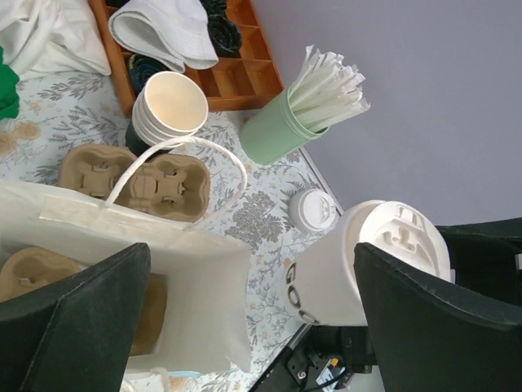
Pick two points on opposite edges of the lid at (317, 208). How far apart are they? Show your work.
True size ≈ 8.1 cm
Endpoints: (306, 225), (327, 194)
Size in pixels = √((327 - 306)² + (225 - 194)²) = 37 px
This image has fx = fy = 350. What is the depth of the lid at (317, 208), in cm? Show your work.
Depth = focal length × true size / size in pixels = 350 × 8.1 / 37 = 76.6 cm
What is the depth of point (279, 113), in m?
0.62
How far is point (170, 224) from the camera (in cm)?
30.8
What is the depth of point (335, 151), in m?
0.84
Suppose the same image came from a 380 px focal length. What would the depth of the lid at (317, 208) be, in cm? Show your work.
Depth = focal length × true size / size in pixels = 380 × 8.1 / 37 = 83.2 cm
